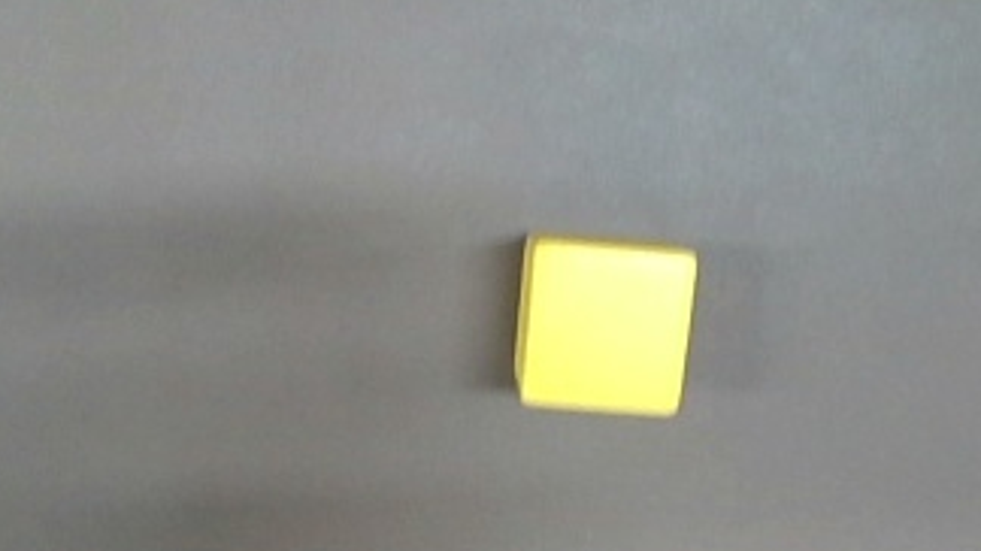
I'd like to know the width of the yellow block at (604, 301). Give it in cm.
5.2 cm

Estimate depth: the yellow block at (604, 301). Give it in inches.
14.0 in

